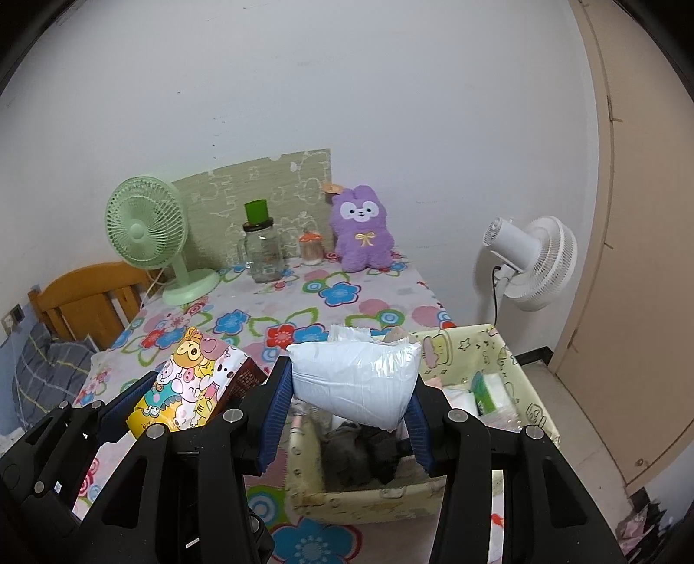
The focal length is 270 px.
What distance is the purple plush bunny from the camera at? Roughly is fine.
about 59 cm
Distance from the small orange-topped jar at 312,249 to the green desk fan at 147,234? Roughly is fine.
about 39 cm
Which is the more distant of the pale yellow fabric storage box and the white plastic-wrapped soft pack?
the pale yellow fabric storage box
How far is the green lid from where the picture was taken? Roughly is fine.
about 54 cm
